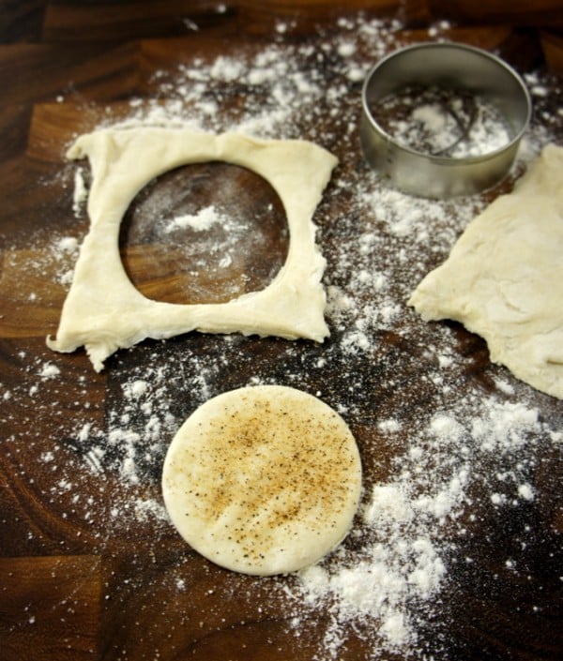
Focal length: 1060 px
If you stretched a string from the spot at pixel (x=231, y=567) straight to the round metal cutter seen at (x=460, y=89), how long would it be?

about 29.7 centimetres

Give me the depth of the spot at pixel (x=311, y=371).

about 50.3 centimetres

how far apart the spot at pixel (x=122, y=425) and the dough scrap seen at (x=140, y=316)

about 5.2 centimetres

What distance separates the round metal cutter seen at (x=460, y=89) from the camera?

about 58.9 centimetres

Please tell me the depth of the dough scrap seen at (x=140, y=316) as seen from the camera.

about 50.2 centimetres

